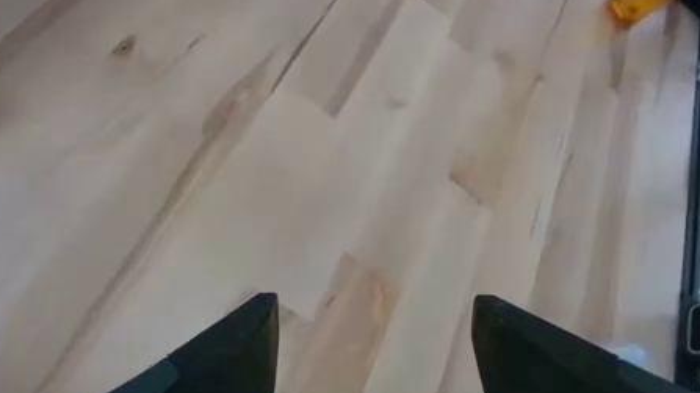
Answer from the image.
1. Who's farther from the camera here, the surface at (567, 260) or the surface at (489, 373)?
the surface at (567, 260)
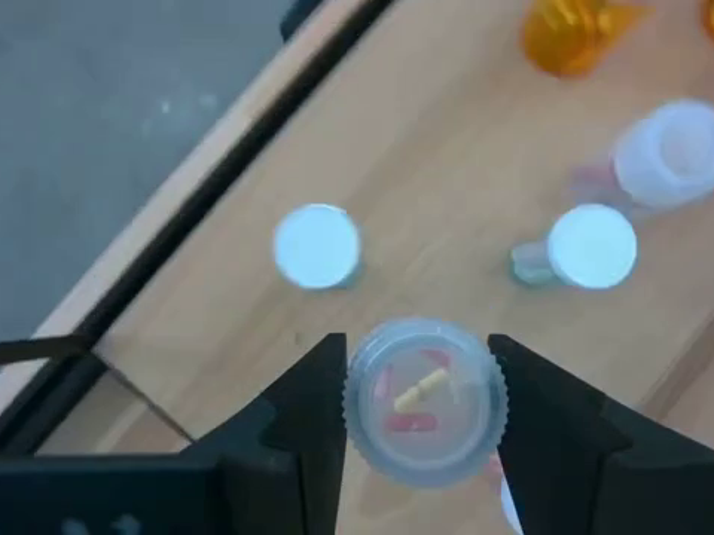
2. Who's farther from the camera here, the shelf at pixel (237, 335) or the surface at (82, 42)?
the surface at (82, 42)
